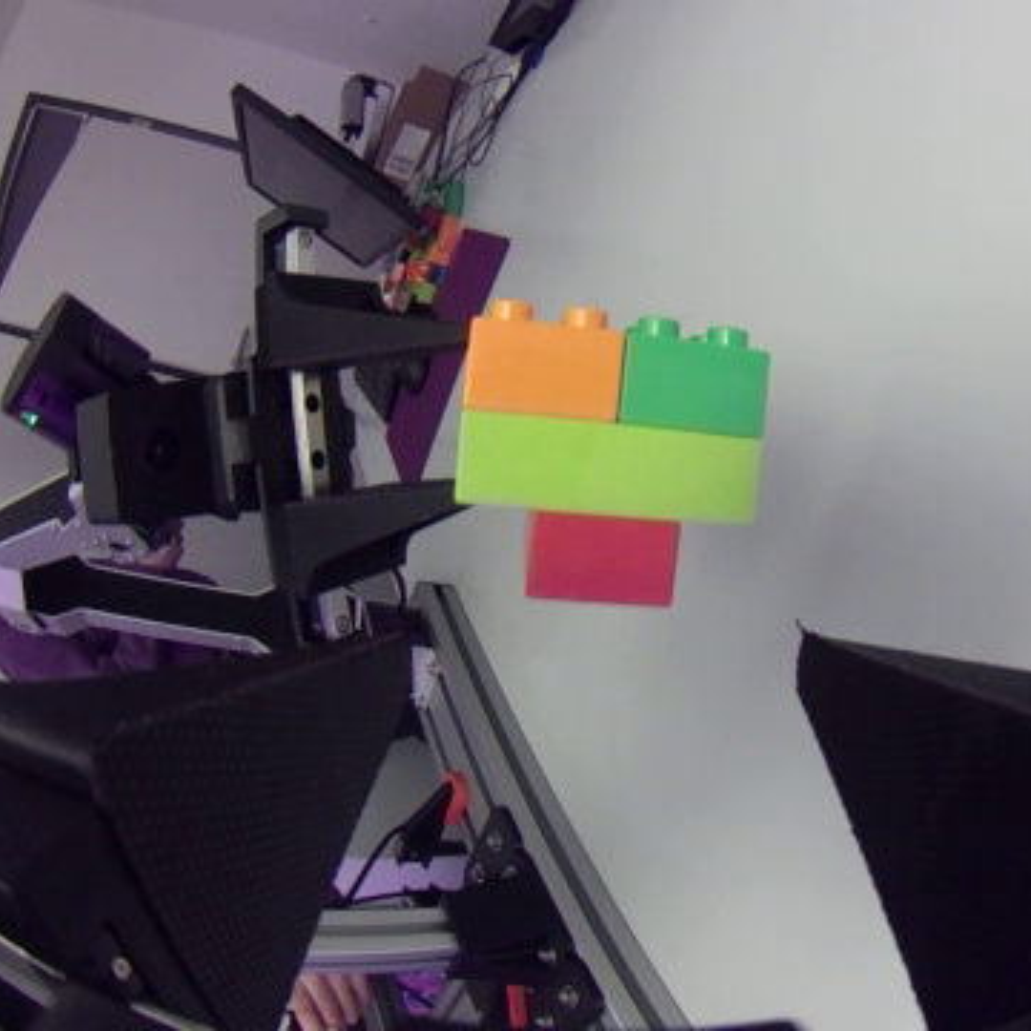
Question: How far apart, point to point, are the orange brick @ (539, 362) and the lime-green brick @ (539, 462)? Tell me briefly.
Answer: Just about 20 millimetres.

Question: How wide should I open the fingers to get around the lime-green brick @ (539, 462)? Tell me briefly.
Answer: Close to 18 millimetres.

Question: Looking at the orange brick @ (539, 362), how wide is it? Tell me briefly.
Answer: 18 millimetres

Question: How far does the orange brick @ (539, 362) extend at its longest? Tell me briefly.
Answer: I'd guess 31 millimetres.

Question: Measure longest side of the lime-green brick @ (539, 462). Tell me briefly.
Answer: About 61 millimetres, I think.

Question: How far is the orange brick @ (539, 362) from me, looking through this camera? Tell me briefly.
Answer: About 128 millimetres.

